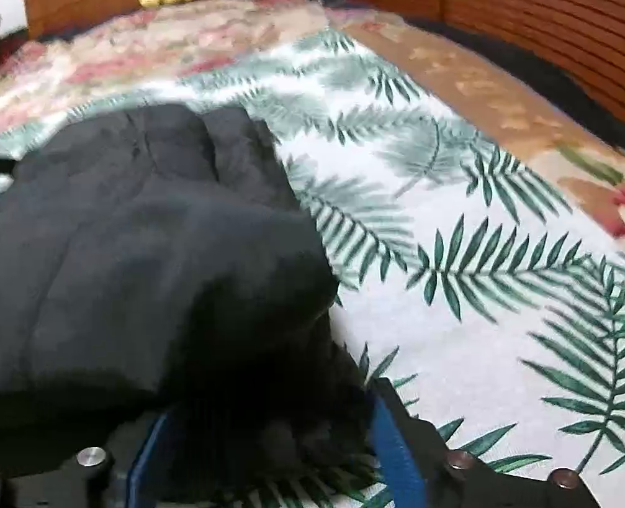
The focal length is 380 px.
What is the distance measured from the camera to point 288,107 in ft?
1.295

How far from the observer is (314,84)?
1.409ft

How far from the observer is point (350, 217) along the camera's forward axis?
0.793ft

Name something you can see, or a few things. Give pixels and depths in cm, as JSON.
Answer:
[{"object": "garment", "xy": [112, 277], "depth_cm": 9.8}]

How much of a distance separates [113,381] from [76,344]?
0.62 inches

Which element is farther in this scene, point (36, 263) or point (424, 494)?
point (36, 263)

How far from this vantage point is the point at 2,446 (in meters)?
0.092

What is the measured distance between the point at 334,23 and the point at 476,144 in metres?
0.496

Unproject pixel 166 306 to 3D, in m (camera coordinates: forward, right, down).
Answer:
(0.094, -0.038, 0.013)

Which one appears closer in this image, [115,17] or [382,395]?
[382,395]

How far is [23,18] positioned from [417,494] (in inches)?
88.98

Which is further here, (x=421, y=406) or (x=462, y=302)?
(x=462, y=302)

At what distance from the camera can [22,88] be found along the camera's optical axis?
0.863 metres

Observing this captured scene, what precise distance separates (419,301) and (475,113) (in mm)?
229

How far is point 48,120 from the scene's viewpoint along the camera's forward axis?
21.01 inches

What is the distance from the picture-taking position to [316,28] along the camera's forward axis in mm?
621

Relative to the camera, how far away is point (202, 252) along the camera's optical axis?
10.1 cm

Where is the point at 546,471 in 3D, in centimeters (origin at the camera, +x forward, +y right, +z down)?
(10.3, 8.8, 7.5)
